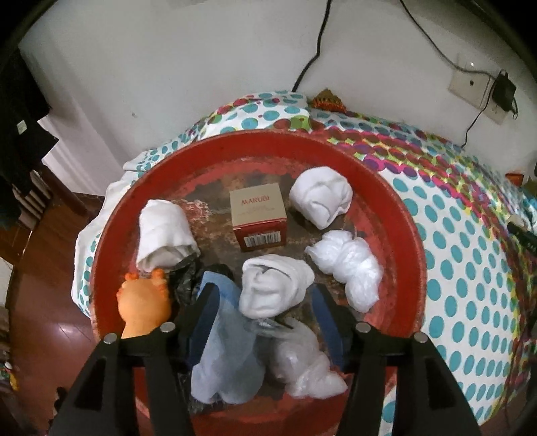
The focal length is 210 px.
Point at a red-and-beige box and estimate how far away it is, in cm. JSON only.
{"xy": [258, 209], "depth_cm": 16.7}
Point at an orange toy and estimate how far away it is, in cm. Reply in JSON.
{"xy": [144, 306], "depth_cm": 13.7}
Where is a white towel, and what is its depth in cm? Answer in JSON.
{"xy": [321, 194], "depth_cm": 17.0}
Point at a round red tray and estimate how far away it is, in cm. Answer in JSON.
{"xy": [198, 176], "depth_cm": 25.1}
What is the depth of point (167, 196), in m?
0.238
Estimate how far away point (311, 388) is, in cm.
10.7
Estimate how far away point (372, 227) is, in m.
0.198
